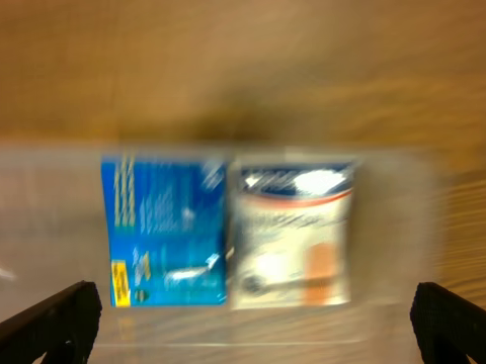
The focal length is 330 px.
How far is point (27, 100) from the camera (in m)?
0.241
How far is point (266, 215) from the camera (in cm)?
21.0
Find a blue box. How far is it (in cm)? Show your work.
Location: (163, 193)
Edge pixels: (109, 232), (223, 231)
Size in pixels = √((223 − 109)² + (232 − 231)²) = 114 px
Physical size ≈ 7.8 cm
Distance from the camera = focal length × physical size ÷ size in pixels = 330 × 7.8 ÷ 114 = 22.6 cm
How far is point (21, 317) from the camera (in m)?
0.071
